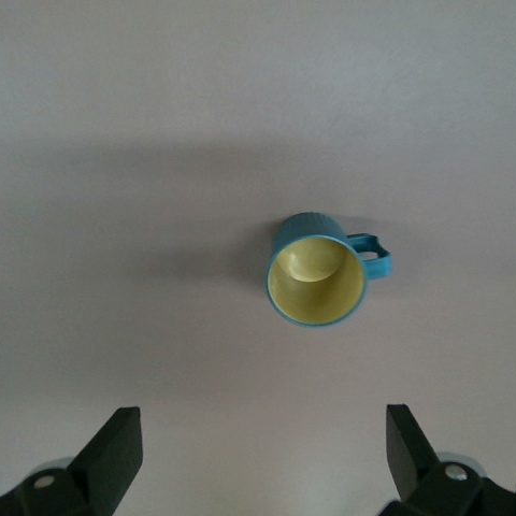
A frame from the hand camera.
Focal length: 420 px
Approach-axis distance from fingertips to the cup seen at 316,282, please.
Looks like 27.0 centimetres.
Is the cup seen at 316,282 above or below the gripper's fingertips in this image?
The cup seen at 316,282 appears above the gripper's fingertips in the image.
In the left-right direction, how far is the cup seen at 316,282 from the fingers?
My estimate is 3.9 centimetres to the right.
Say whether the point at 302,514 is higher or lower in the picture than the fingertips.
The point at 302,514 is lower in the picture.
